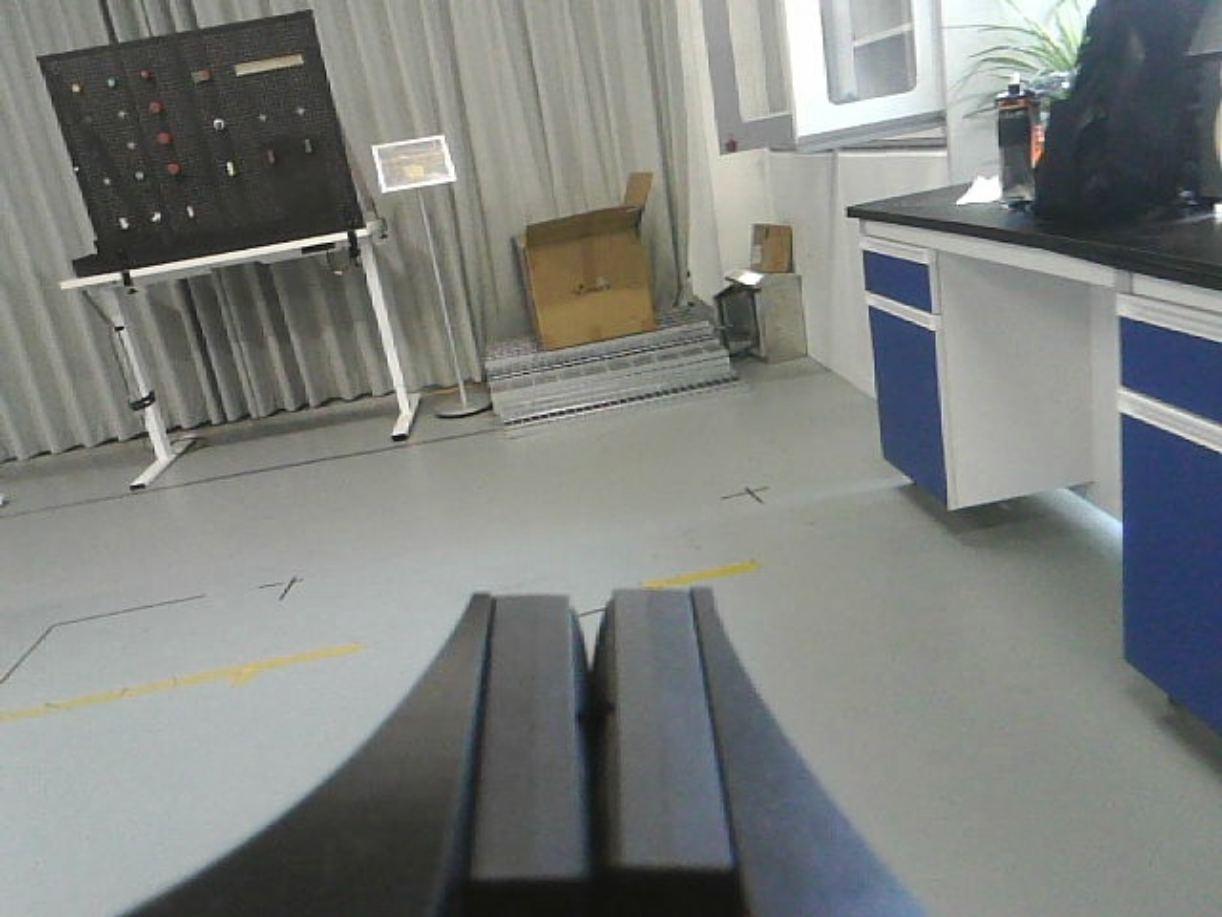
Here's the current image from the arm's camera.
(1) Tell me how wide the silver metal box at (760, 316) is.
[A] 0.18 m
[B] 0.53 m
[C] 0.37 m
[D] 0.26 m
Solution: [C]
